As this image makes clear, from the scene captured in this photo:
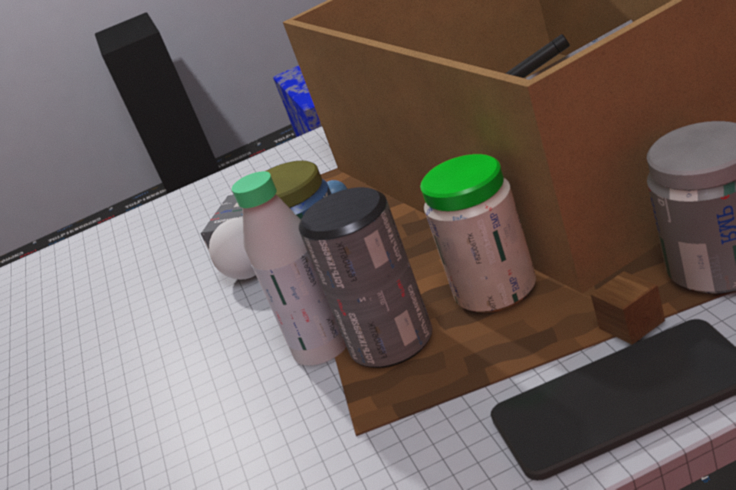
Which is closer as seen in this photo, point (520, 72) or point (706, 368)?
point (706, 368)

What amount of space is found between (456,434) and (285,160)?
1.842 ft

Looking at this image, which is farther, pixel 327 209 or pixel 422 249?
pixel 422 249

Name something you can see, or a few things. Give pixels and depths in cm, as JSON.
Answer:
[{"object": "block", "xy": [628, 307], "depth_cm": 66.3}, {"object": "jar", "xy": [478, 233], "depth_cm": 72.0}]

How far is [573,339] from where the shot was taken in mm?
702

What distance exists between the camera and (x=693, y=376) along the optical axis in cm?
62.3

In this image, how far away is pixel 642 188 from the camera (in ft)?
2.436

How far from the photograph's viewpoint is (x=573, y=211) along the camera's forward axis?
71.7 cm

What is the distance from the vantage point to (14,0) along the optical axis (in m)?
3.288

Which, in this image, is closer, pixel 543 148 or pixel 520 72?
pixel 543 148

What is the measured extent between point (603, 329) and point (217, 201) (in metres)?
0.543

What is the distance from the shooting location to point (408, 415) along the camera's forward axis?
0.691m

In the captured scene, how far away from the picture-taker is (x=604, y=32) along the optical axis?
1.056 meters

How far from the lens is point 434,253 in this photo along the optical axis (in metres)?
0.864

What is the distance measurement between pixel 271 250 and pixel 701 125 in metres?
0.313

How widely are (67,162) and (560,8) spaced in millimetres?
2748

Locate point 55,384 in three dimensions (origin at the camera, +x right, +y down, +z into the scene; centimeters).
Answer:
(-27.4, 12.3, 88.4)

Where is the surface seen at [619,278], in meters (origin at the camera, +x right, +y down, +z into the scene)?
(0.172, 0.023, 0.691)
